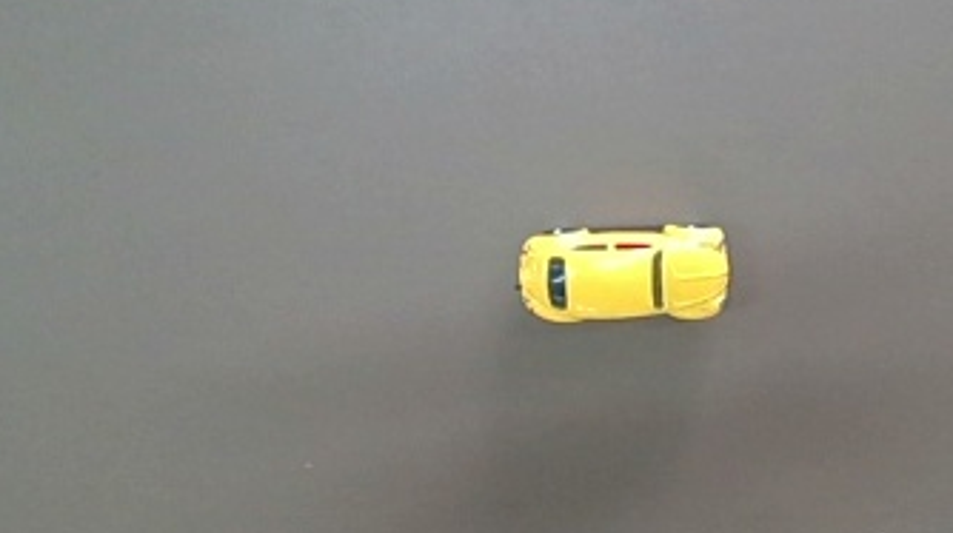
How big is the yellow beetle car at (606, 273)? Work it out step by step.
Actual size ≈ 10.4 cm
Edge pixels: (520, 276), (728, 270)
Apparent size = √((728 - 520)² + (276 - 270)²) = 208 px
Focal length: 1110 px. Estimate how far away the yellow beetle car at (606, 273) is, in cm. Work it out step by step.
Depth = focal length × actual size / apparent size = 1110 × 10.4 / 208 = 55.5 cm
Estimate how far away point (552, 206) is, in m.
0.572
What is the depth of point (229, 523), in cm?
59.9
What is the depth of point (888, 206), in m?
0.573
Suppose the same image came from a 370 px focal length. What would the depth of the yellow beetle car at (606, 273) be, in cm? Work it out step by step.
Depth = focal length × actual size / apparent size = 370 × 10.4 / 208 = 18.5 cm
